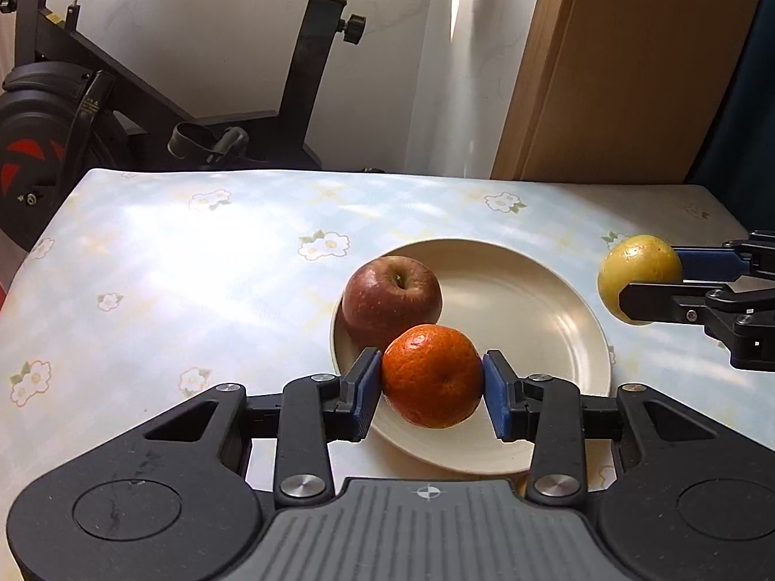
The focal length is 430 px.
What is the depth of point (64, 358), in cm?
22.9
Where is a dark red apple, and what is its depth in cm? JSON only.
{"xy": [394, 294], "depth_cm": 25.7}
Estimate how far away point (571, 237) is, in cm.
43.1
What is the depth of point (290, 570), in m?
0.04
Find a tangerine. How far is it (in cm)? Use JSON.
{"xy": [432, 369], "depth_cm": 13.5}
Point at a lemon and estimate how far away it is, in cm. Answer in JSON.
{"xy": [641, 257], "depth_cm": 19.3}
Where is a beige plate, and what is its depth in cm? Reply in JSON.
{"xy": [503, 299], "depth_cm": 34.2}
